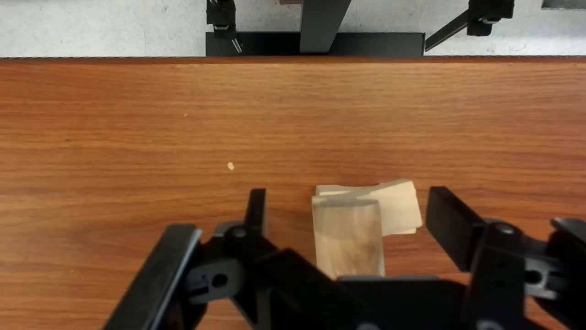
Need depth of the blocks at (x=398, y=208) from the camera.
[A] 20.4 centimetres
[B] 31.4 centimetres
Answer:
[A]
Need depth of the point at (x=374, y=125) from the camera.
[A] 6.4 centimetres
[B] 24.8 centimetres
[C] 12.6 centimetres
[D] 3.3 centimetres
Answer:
[B]
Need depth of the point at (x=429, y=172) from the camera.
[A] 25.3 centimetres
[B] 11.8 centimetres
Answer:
[A]
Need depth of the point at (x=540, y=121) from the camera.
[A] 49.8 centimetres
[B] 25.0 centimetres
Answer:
[B]
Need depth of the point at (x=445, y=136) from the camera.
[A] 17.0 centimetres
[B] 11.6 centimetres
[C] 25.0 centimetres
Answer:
[C]
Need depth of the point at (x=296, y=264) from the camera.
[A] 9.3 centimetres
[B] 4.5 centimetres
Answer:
[A]
